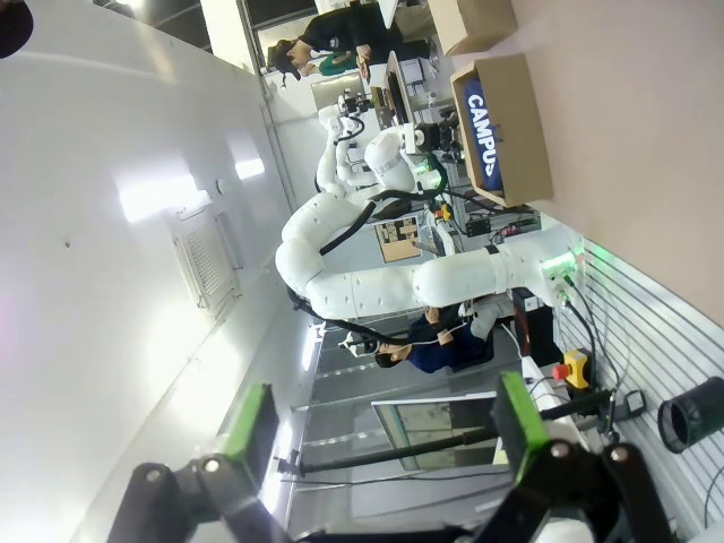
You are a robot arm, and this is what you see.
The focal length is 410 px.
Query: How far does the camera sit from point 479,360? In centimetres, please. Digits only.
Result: 290.2
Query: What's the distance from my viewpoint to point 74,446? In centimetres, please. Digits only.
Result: 138.5
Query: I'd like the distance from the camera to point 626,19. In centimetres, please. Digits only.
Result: 27.4
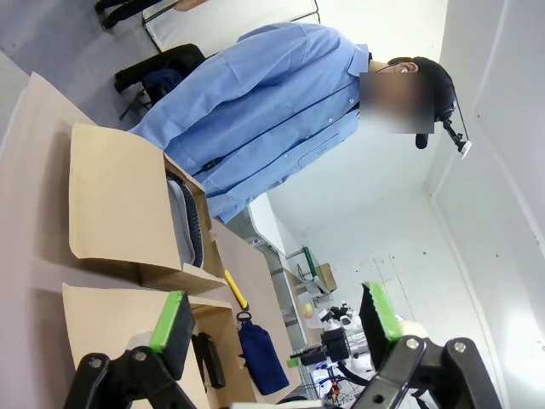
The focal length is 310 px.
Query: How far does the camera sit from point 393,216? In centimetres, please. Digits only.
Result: 404.2
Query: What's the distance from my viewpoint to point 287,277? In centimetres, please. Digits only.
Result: 214.3
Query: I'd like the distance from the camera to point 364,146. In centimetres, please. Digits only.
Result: 335.0
